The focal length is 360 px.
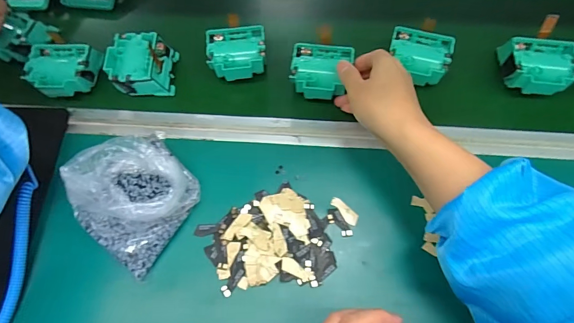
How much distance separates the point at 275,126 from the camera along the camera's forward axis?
1.486ft

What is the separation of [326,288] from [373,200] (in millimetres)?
113

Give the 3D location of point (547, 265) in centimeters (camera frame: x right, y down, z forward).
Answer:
(18.4, 7.4, 24.9)

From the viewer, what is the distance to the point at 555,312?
24.4 centimetres

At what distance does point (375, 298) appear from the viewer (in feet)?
1.19

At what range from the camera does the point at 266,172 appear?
41.9 cm

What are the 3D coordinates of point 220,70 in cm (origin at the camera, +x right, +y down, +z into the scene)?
(-8.4, -11.5, 45.8)

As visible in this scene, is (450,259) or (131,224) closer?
(450,259)

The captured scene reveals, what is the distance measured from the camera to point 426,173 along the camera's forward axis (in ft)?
1.05

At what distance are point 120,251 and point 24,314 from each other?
0.391 ft

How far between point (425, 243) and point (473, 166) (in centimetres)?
11.7

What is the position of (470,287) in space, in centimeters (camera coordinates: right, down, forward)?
(15.1, 10.3, 28.7)

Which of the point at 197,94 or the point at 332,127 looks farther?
the point at 197,94

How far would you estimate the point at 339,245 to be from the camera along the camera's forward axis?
1.259ft

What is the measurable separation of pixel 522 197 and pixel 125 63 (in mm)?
460

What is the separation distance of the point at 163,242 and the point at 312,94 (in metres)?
0.25

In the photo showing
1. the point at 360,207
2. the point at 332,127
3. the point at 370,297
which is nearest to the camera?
the point at 370,297

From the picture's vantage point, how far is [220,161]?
43.0cm

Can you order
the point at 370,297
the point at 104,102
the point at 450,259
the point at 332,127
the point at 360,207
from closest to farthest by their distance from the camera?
the point at 450,259
the point at 370,297
the point at 360,207
the point at 332,127
the point at 104,102

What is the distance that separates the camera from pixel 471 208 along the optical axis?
26.6 cm

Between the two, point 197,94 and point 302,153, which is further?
point 197,94

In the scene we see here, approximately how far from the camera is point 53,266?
380 mm

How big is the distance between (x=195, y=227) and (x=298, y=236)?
11.6 centimetres
